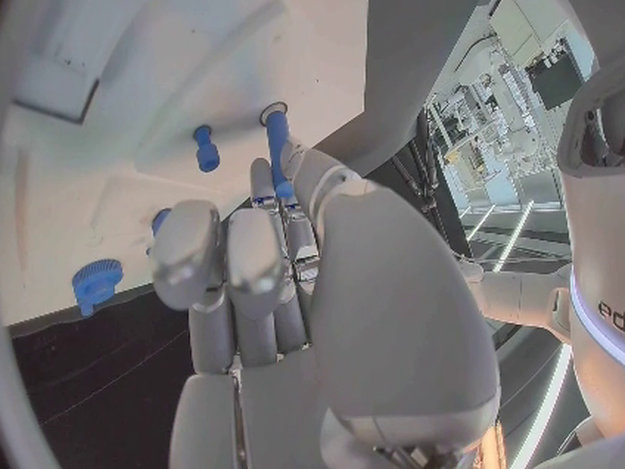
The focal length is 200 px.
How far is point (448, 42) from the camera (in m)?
0.18
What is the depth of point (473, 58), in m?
1.70
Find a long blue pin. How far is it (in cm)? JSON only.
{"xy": [277, 146], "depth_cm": 12.3}
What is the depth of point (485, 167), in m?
2.89
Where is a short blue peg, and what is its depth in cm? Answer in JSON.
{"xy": [207, 146], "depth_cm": 9.5}
